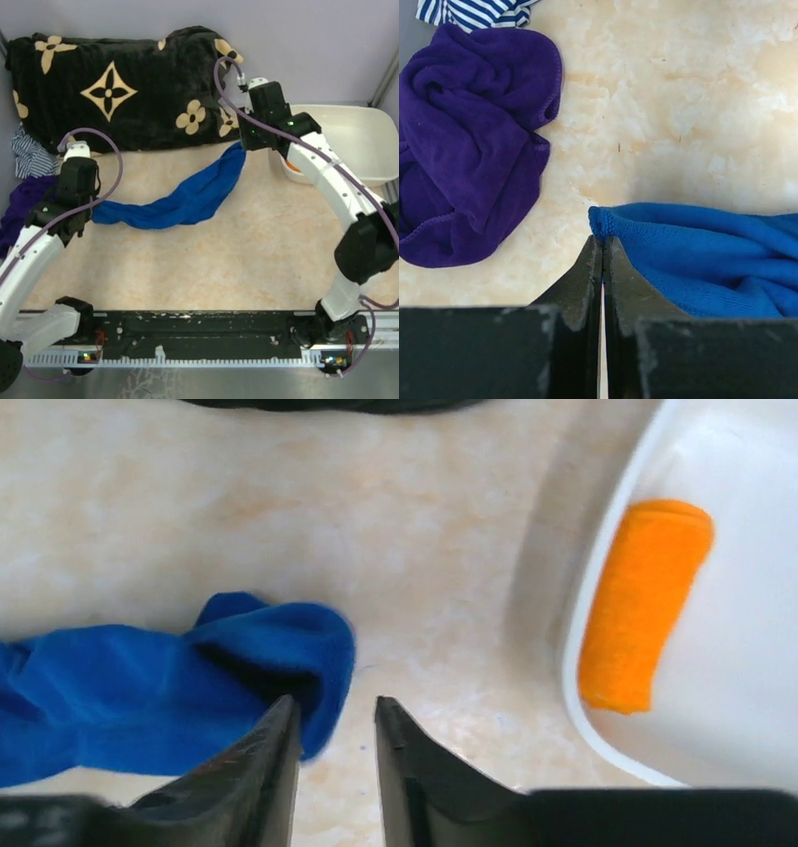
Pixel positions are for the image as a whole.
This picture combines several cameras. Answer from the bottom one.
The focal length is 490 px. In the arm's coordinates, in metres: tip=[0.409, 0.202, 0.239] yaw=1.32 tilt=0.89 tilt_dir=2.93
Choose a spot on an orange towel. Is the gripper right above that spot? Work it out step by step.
Orange towel: pixel (646, 601)
Where the gripper would land: (359, 671)
Gap right in the image ≈ 0.173 m
Gap up in the image ≈ 0.046 m
Image right, in the arm's axes = (cos(yaw), sin(yaw)) = (cos(1.32), sin(1.32)) = (0.248, 0.969)
Image up, in the arm's axes = (-sin(yaw), cos(yaw)) = (-0.969, 0.248)
Move = gap right × image right + gap up × image up = 0.173 × (0.248, 0.969) + 0.046 × (-0.969, 0.248) = (-0.002, 0.179) m
New position = tip + move = (0.409, 0.202) + (-0.002, 0.179) = (0.407, 0.381) m
Length of the move = √((-0.002)² + 0.179²) = 0.179 m
Lined up (within 0.02 m)? 0.179 ≥ 0.02, so no
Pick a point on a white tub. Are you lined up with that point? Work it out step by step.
White tub: pixel (765, 499)
Where the gripper would land: (359, 671)
Gap right in the image ≈ 0.286 m
Gap up in the image ≈ 0.124 m
Image right, in the arm's axes = (cos(yaw), sin(yaw)) = (cos(1.32), sin(1.32)) = (0.248, 0.969)
Image up, in the arm's axes = (-sin(yaw), cos(yaw)) = (-0.969, 0.248)
Move = gap right × image right + gap up × image up = 0.286 × (0.248, 0.969) + 0.124 × (-0.969, 0.248) = (-0.049, 0.308) m
New position = tip + move = (0.409, 0.202) + (-0.049, 0.308) = (0.360, 0.510) m
Length of the move = √((-0.049)² + 0.308²) = 0.312 m
Lined up (within 0.02 m)? 0.312 ≥ 0.02, so no
